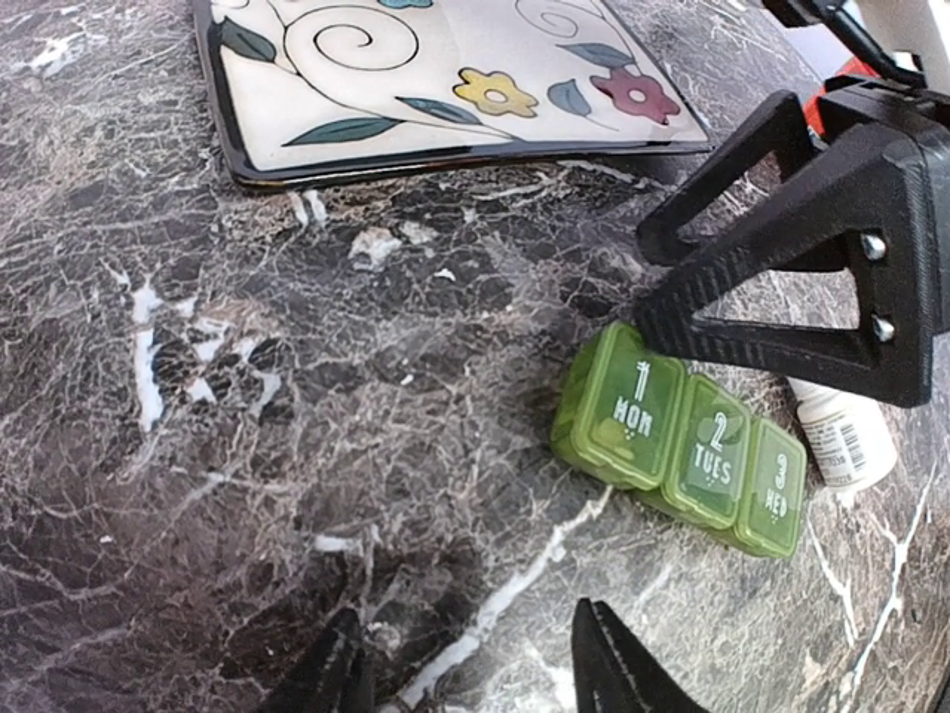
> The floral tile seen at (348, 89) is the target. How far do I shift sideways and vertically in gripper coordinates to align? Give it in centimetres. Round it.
left 4, up 11
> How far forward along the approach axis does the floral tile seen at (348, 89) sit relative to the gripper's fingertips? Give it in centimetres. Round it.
11
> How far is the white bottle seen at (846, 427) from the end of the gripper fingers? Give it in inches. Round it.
6
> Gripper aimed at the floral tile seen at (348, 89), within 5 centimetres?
No.
